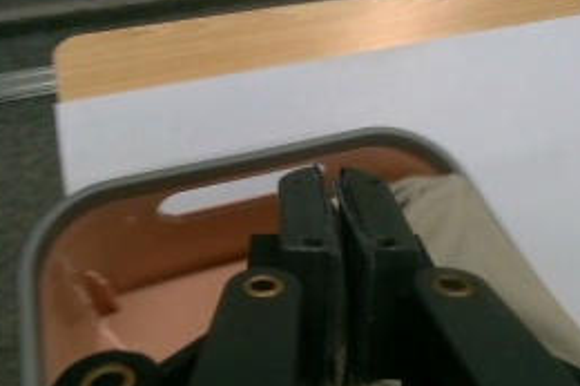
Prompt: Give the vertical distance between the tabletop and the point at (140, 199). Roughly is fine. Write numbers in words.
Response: Seventy-seven millimetres.

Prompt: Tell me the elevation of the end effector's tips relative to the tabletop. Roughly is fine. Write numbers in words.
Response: One hundred sixty-nine millimetres.

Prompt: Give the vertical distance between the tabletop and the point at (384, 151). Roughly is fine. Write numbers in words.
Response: Seventy-eight millimetres.

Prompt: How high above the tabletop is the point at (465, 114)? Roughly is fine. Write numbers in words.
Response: Zero millimetres.

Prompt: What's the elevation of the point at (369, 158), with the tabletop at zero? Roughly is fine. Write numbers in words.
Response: Seventy-two millimetres.

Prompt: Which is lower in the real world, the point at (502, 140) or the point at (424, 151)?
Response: The point at (502, 140).

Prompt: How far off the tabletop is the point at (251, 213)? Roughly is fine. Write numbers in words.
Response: Forty-two millimetres.

